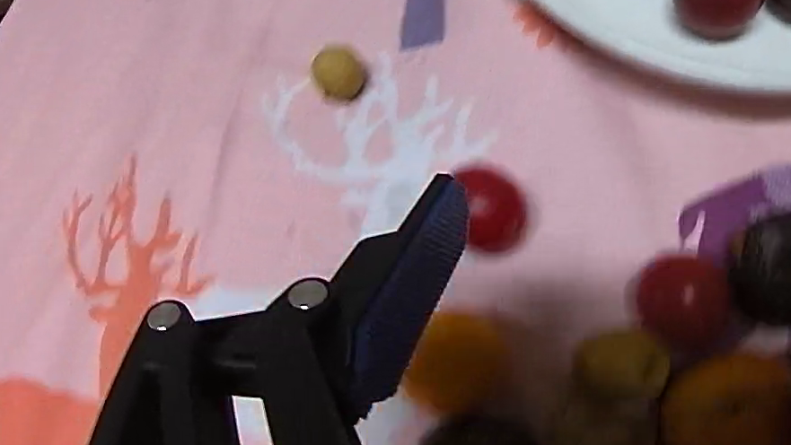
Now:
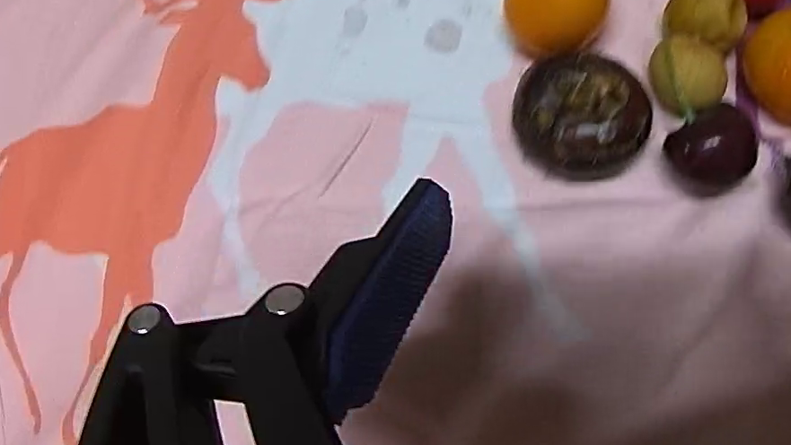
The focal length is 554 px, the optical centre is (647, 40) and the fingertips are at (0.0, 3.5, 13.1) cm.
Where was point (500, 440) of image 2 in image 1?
out of view
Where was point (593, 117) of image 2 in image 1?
out of view
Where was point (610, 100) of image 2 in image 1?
out of view
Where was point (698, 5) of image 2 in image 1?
[608, 371]
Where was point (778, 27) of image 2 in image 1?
[702, 392]
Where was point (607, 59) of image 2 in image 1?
[508, 425]
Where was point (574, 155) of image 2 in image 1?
out of view
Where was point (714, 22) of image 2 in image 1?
[626, 386]
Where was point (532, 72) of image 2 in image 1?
[429, 443]
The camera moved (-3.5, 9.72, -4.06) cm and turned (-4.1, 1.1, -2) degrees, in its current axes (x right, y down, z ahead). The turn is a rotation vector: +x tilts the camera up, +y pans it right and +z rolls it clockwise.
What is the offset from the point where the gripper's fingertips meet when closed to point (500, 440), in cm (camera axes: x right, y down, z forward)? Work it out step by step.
Same point in image 1: out of view, so can't triangulate
Depth by eye ~ 11.1 cm
Right of the camera ~ -3.8 cm
Down from the camera ~ 10.3 cm
Offset = (right, down, depth) - fingertips = (-3.8, 10.3, 11.1) - (0.0, 3.5, 13.1) = (-3.8, 6.8, -2.0) cm
Is that point where the fingertips would close? no
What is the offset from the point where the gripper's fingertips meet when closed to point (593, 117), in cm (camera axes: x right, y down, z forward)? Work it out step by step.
Same point in image 1: out of view, so can't triangulate
Depth by eye ~ 15.7 cm
Right of the camera = (x - centre x) * depth / focal length = (593 - 647) * 15.7 / 554 = -1.5 cm
Down from the camera = (y - centre y) * depth / focal length = (117 - 40) * 15.7 / 554 = 2.2 cm
Offset = (right, down, depth) - fingertips = (-1.5, 2.2, 15.7) - (0.0, 3.5, 13.1) = (-1.5, -1.3, 2.6) cm
Is that point where the fingertips would close? no
